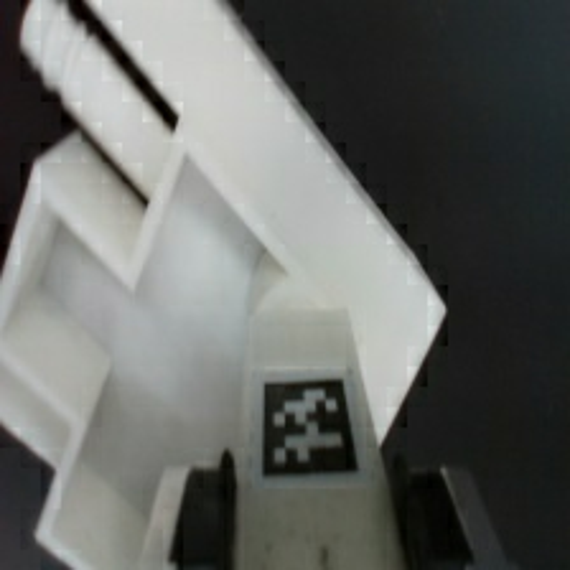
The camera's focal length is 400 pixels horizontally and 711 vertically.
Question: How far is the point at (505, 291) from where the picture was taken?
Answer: 6.7 in

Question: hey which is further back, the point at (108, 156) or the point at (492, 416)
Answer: the point at (492, 416)

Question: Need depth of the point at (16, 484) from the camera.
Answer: 6.8 in

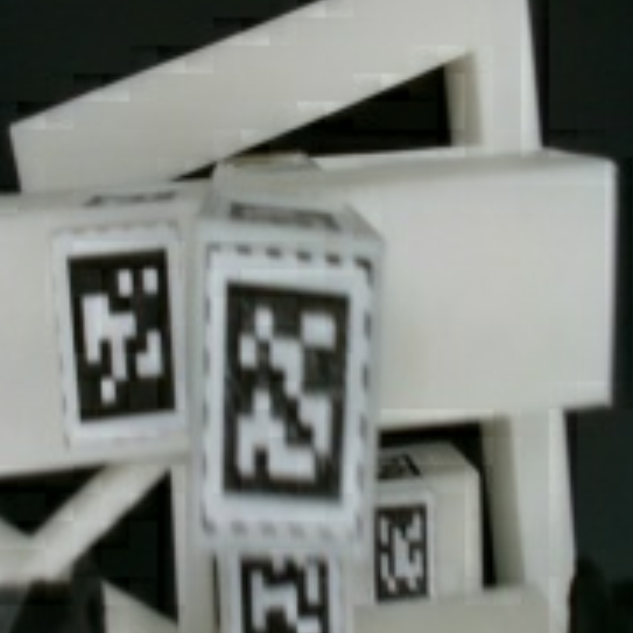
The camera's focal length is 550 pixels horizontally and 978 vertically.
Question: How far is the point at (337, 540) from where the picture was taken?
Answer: 3.5 in

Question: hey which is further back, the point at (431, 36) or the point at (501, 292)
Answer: the point at (431, 36)

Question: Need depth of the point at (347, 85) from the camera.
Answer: 7.3 in

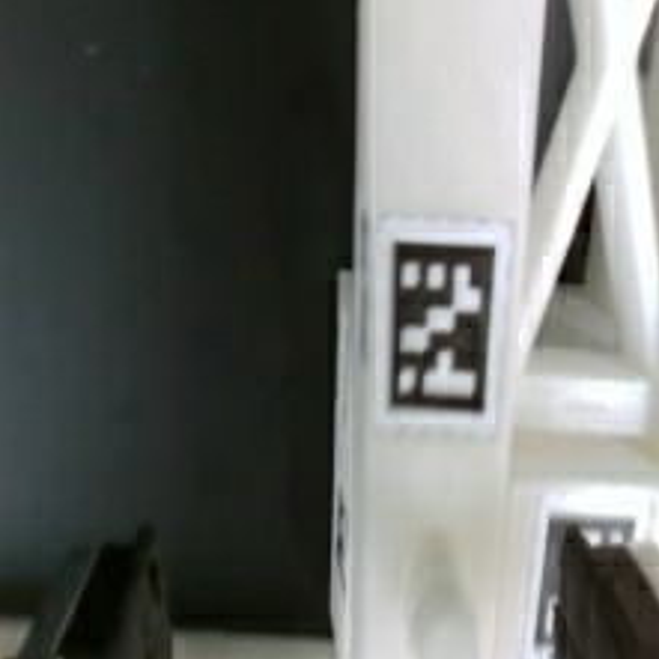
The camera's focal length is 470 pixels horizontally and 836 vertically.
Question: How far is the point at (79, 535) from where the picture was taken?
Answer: 8.4 in

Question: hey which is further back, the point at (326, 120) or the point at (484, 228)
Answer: the point at (326, 120)

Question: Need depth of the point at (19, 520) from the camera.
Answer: 8.3 in

